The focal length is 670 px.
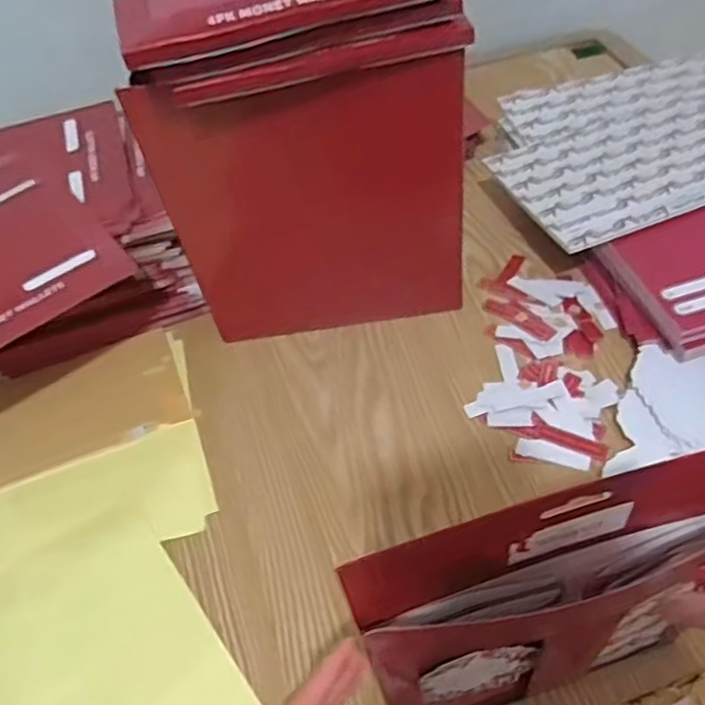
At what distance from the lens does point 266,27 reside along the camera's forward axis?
41.4 cm

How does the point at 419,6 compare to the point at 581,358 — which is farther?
the point at 581,358

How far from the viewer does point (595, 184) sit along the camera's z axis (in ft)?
2.035

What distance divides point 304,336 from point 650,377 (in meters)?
0.302

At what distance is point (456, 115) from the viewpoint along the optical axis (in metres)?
0.488

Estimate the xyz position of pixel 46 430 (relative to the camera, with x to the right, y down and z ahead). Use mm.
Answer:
(-251, 69, 584)

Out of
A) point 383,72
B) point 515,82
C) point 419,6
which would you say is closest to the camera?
point 419,6

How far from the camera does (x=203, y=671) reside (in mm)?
429

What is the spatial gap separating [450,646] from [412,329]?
1.204 ft

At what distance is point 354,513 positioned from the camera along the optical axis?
494 millimetres

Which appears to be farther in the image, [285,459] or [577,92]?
[577,92]

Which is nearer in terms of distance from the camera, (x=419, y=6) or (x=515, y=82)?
(x=419, y=6)

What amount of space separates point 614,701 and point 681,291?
1.035 ft

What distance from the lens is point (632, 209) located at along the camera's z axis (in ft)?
1.921

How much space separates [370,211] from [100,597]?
0.355 meters

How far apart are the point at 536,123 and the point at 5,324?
52.5cm

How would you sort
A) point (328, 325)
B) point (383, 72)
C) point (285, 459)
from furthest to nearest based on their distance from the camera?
point (328, 325), point (285, 459), point (383, 72)

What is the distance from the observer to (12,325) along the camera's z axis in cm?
51.8

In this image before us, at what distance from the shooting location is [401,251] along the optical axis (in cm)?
58.3

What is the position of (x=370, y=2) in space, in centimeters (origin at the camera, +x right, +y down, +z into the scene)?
(1.3, -19.7, 41.2)

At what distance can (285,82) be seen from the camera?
455 mm

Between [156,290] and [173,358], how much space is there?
2.41 inches

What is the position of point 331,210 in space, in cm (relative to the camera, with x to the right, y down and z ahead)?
(-1.3, -10.9, 55.5)
